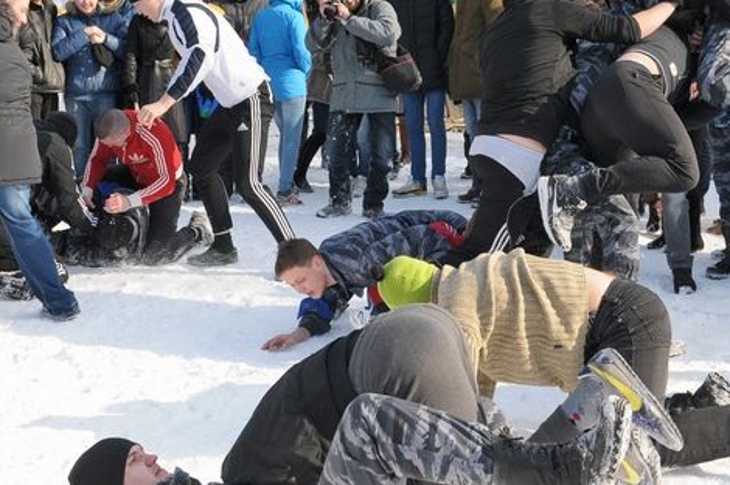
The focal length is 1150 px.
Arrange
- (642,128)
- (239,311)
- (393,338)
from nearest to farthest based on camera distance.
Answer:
(393,338) < (642,128) < (239,311)

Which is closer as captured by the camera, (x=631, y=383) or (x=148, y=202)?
(x=631, y=383)

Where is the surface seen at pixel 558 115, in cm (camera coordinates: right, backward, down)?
(85, -502, -56)

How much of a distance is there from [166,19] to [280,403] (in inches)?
142

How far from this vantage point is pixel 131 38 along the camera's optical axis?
7.70 metres

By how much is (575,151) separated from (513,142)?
0.92 feet

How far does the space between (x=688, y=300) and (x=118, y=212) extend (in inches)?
121

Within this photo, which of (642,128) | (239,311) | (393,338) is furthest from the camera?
(239,311)

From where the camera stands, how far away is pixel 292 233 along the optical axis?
643 centimetres

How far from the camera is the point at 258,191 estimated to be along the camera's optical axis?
610 cm

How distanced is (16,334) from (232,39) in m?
1.92

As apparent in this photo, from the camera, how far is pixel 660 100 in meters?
4.76

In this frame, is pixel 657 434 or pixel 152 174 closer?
pixel 657 434

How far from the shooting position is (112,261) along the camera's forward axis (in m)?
6.53

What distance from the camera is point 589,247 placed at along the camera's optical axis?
5014 millimetres

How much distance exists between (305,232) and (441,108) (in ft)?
5.77

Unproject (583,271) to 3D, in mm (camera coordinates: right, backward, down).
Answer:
(616, -3251, 81)

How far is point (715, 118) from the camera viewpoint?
5923 mm

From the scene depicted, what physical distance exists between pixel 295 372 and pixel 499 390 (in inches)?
66.1

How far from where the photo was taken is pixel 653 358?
126 inches

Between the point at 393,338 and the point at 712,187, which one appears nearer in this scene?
the point at 393,338

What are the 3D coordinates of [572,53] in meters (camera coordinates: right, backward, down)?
(1.03, -5.68, -0.94)

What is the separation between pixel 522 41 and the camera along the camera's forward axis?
5.02 metres
